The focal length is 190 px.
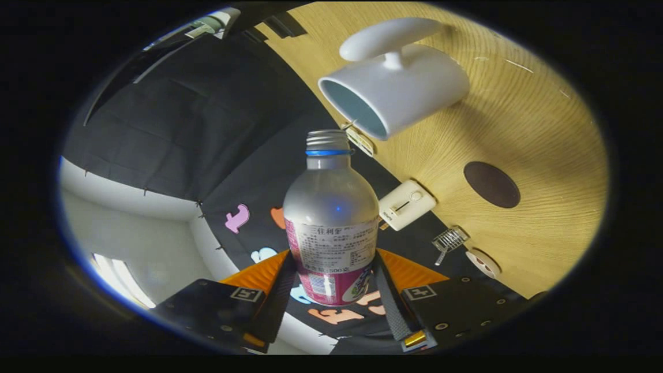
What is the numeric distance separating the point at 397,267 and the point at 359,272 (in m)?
0.03

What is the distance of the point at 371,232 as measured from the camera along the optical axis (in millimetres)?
112

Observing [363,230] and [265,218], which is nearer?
[363,230]

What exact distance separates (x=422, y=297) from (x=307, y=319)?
38.95 inches

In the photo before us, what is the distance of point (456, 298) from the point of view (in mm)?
55

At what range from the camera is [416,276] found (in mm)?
92

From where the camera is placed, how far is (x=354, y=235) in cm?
10.2

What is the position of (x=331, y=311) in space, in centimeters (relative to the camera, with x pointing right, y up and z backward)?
(0.5, -67.6, -70.5)

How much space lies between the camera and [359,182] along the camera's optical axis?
0.11 m

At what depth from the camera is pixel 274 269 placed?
4.18 inches

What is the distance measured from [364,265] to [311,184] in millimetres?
72

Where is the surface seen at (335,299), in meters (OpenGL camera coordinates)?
(0.004, -0.097, -0.117)

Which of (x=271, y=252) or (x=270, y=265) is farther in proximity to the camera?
(x=271, y=252)

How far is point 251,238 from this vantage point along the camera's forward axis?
851 mm

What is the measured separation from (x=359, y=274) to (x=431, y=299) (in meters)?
0.06

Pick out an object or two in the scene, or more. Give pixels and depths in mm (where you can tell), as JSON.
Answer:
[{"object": "slider", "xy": [407, 205]}, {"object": "wooden table", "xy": [531, 143]}, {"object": "white cup", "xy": [397, 89]}, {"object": "dark round coaster", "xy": [492, 185]}, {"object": "bottle", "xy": [332, 213], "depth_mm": 98}]

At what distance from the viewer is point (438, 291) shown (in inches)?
2.50

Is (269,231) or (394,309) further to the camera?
(269,231)
